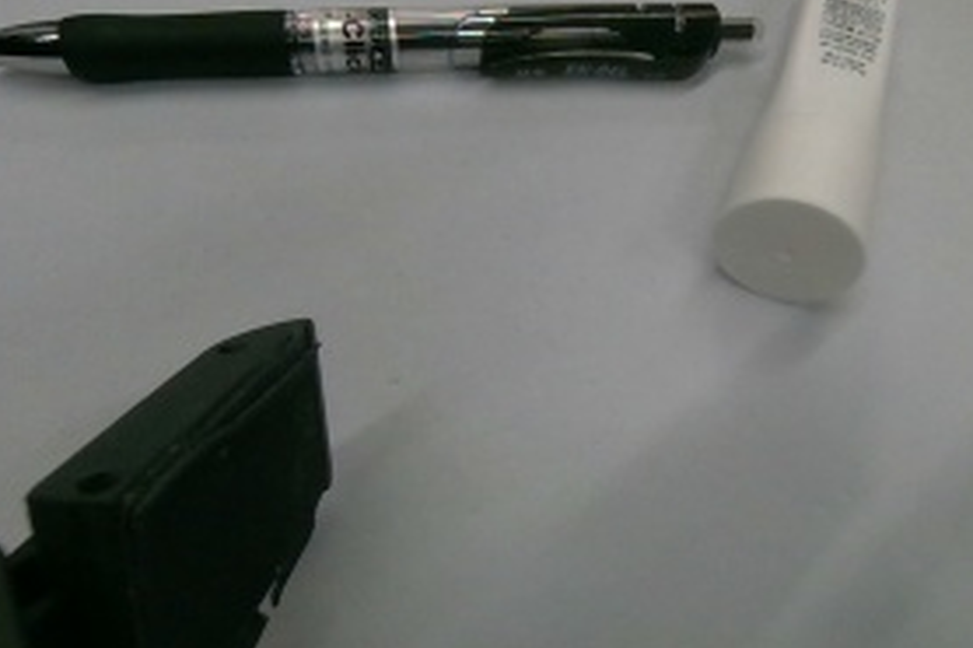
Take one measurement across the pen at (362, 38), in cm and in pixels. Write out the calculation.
Actual size ~ 1.2 cm
Edge pixels: (362, 9), (362, 72)
Apparent size = 72 - 9 = 63 px
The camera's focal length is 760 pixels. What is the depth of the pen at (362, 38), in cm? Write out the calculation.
Depth = focal length * actual size / apparent size = 760 * 1.2 / 63 = 14.5 cm
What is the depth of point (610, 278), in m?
0.134
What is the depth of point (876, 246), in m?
0.146
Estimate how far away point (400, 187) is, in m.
0.139
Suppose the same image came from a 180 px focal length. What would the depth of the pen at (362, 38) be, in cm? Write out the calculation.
Depth = focal length * actual size / apparent size = 180 * 1.2 / 63 = 3.4 cm
